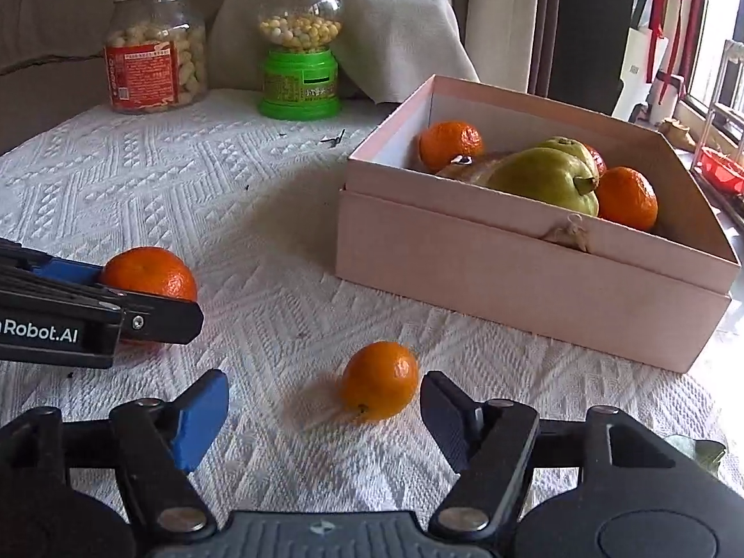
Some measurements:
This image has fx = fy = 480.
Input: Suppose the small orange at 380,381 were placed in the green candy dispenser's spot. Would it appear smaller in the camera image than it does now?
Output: Yes
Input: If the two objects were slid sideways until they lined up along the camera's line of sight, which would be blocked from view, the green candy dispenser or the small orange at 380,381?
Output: The green candy dispenser
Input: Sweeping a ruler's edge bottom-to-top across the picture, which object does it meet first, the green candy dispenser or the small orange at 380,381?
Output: The small orange
